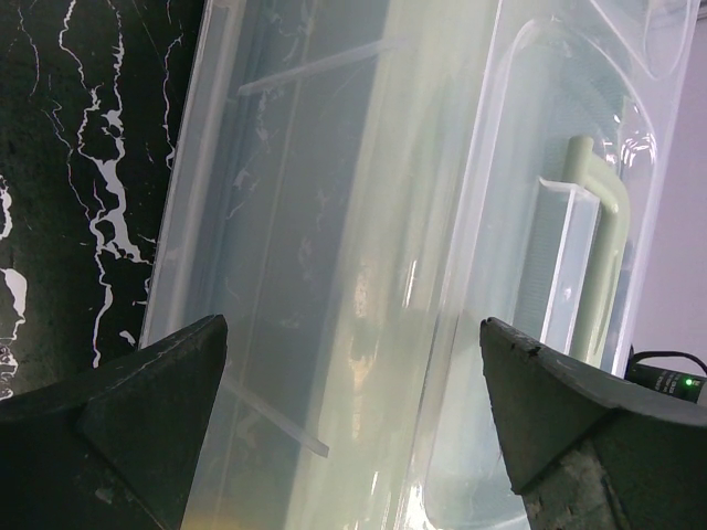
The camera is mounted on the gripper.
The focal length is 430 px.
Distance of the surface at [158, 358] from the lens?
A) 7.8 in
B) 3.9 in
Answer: B)
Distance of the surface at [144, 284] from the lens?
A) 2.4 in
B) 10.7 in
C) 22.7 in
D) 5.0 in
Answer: B)
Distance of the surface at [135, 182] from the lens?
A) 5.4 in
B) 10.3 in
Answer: B)
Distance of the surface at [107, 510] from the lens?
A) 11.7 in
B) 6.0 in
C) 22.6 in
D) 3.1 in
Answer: D)
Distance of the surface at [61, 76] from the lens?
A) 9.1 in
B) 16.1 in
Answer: A)
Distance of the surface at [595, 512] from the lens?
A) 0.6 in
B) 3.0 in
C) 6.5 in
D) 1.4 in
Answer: B)
